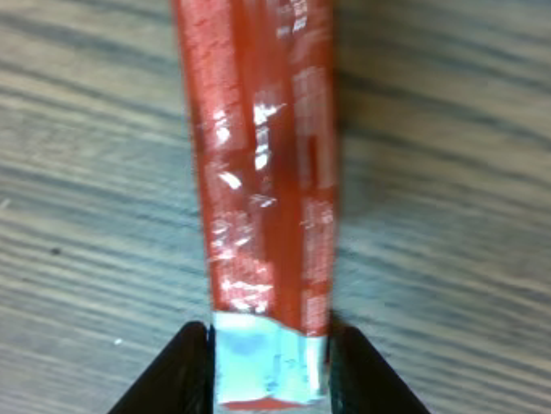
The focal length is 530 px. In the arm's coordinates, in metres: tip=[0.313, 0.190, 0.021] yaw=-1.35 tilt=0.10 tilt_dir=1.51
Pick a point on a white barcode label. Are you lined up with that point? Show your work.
White barcode label: pixel (269, 356)
Where the gripper would land: (282, 303)
Offset right in the image ≈ -0.003 m
Offset up in the image ≈ -0.012 m
Image right, in the arm's axes = (cos(yaw), sin(yaw)) = (cos(-1.35), sin(-1.35)) = (0.219, -0.976)
Image up, in the arm's axes = (-sin(yaw), cos(yaw)) = (0.976, 0.219)
Move = offset right × image right + offset up × image up = -0.003 × (0.219, -0.976) + (-0.012) × (0.976, 0.219) = (-0.012, 0.000) m
Target = tip + move = (0.313, 0.190) + (-0.012, 0.000) = (0.301, 0.190) m
Length of the move = √((-0.012)² + 0.000²) = 0.012 m
Lined up (within 0.02 m)? 0.012 < 0.02, so yes
